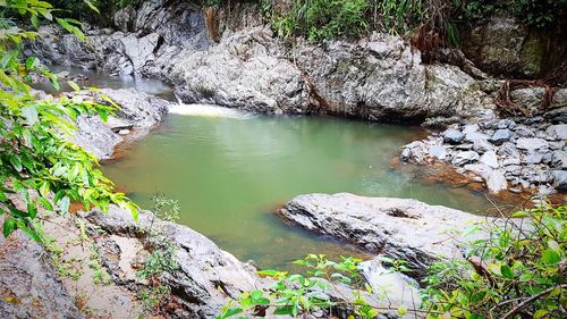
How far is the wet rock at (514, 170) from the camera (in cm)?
683.2
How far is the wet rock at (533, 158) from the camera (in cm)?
702.0
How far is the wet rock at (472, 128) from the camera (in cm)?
841.4
